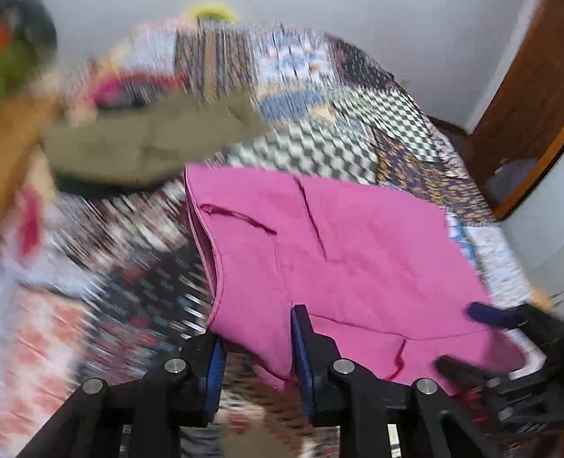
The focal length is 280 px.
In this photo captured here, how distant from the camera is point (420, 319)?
180mm

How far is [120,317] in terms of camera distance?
20.0 centimetres

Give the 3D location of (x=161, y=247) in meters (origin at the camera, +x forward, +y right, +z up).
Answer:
(0.250, -0.117, -0.017)

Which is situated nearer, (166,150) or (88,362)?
(88,362)

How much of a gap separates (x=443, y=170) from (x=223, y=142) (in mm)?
416

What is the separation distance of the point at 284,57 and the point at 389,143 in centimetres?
37.0

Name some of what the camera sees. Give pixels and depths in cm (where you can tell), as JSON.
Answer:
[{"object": "olive garment", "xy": [141, 152], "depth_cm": 34.1}, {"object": "wooden door", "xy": [538, 103]}]

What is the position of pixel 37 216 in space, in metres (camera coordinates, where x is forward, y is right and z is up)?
(0.253, -0.313, 0.022)

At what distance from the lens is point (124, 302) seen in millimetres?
209

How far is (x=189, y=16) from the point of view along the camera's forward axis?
1.032 metres

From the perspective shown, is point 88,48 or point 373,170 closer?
point 373,170

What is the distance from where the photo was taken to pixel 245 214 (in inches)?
6.61

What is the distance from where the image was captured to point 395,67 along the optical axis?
1480 mm

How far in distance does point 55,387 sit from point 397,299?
0.303 m

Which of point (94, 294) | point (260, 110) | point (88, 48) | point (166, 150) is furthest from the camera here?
point (88, 48)

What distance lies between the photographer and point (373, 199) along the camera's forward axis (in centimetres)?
24.6

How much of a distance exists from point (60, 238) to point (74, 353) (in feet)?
0.475

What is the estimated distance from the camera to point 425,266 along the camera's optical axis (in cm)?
22.5
